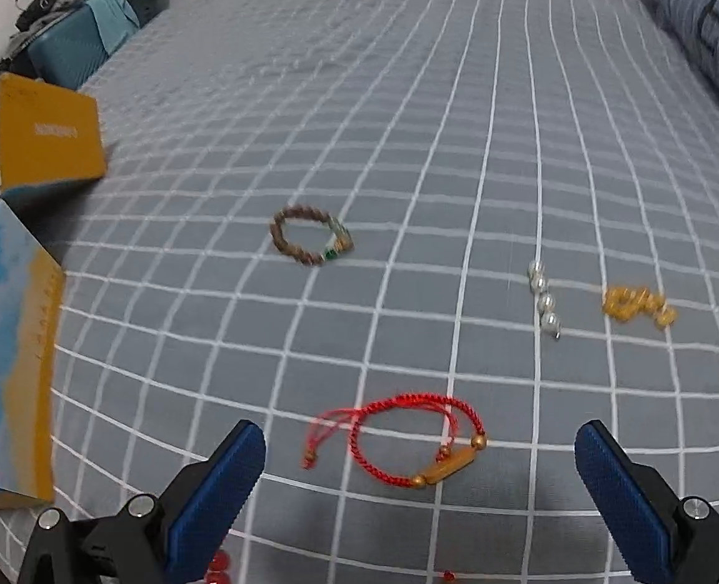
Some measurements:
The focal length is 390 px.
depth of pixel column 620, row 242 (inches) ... 9.5
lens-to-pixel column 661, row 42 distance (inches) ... 19.0
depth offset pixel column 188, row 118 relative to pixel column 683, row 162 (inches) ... 6.4
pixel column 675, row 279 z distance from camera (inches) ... 8.5
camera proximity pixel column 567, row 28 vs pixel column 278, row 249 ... pixel column 278, row 249
